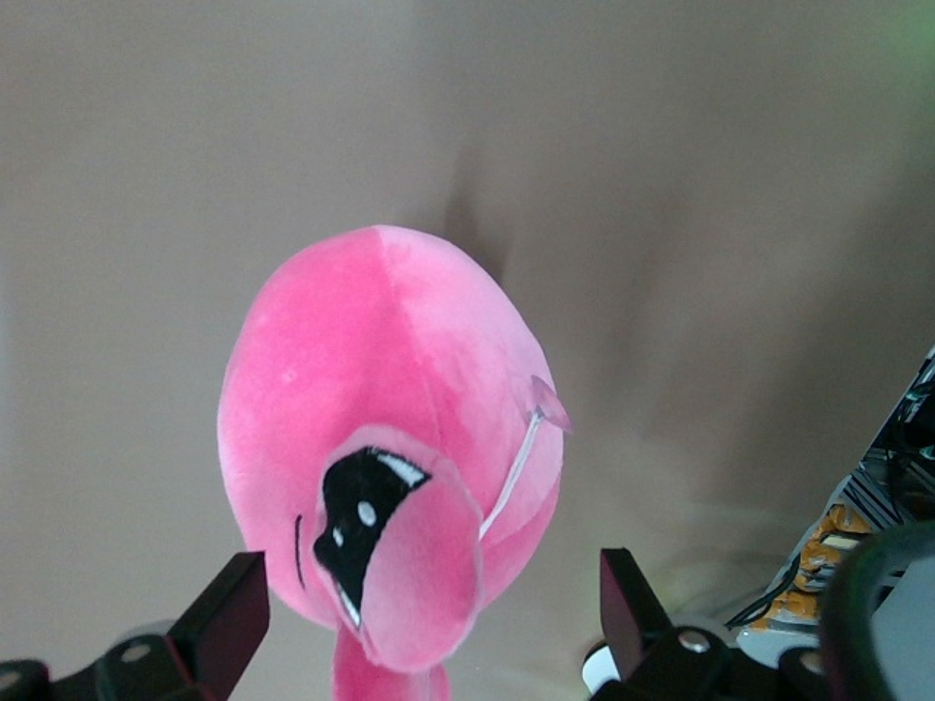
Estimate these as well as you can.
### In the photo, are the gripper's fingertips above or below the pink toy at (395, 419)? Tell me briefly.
In the photo, the gripper's fingertips are below the pink toy at (395, 419).

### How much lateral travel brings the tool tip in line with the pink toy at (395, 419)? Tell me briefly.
Maybe 1.1 cm left.

